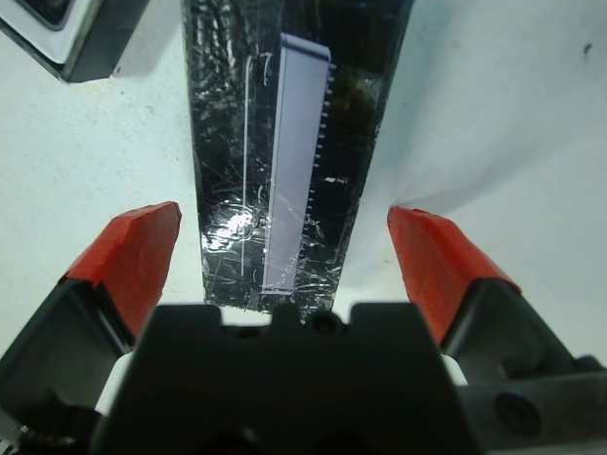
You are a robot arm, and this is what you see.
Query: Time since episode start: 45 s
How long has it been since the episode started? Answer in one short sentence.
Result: It has been 45 seconds since the episode started.
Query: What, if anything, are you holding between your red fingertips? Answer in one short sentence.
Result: I'm not holding anything between my fingertips.
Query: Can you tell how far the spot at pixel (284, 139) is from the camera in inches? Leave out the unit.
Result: 3.5
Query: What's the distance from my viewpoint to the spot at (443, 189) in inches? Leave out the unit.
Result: 4.6
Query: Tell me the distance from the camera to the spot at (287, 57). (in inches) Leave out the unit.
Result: 3.0
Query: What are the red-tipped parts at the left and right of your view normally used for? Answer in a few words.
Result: Gripping and holding objects
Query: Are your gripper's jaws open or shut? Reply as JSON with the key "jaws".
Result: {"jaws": "open"}
